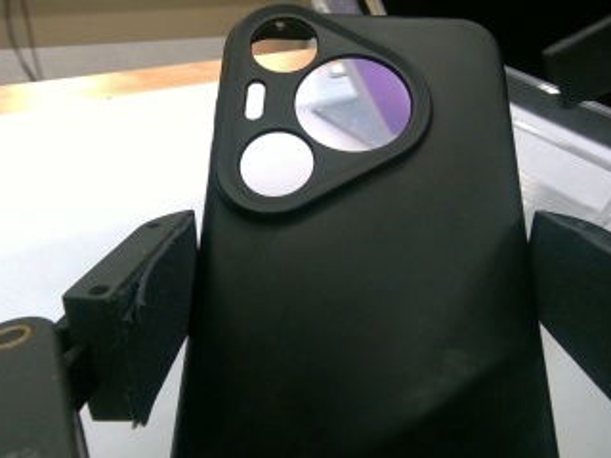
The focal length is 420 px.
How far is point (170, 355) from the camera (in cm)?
7.7
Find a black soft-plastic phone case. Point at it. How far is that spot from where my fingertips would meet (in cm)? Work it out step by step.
Where the fingertips would meet: at (356, 236), depth ≈ 11.2 cm
Black soft-plastic phone case: at (365, 355), depth ≈ 8.0 cm
Forward = object depth - fingertip depth = 8.0 - 11.2 = -3.2 cm
Right of the fingertips ≈ -0.1 cm
Down from the fingertips ≈ 2.3 cm
Straight-line distance = √(forward² + right² + down²) = √((-3.2)² + (-0.1)² + 2.3²) = 3.9 cm
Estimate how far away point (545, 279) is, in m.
0.085
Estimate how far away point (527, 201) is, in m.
0.319
